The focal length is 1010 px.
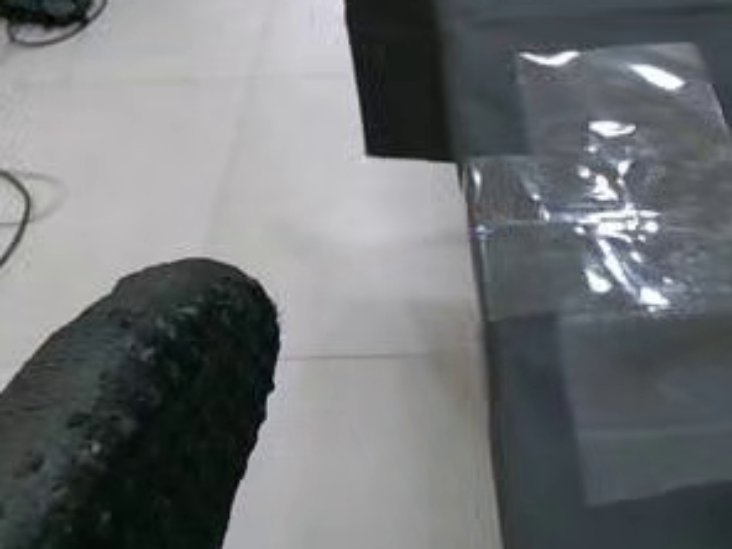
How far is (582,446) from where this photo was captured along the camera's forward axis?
22.5 centimetres

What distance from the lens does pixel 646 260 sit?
25.8 centimetres

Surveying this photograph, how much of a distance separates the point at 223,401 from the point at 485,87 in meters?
0.24

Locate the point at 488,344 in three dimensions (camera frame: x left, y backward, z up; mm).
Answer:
(-31, -251, -17)

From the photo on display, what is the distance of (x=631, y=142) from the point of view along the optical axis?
0.29 meters

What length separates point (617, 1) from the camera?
1.104ft

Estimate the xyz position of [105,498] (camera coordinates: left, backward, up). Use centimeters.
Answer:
(1.7, -7.0, -1.5)

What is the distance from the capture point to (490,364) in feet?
0.81

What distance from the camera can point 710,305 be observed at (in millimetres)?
245

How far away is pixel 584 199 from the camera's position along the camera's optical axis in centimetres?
27.5

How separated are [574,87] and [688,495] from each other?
5.64 inches

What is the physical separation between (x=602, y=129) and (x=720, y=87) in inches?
1.67

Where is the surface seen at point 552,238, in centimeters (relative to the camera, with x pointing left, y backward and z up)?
(-5.1, -26.7, 1.0)

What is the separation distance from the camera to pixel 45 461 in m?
0.07

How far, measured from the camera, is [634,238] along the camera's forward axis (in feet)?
0.86
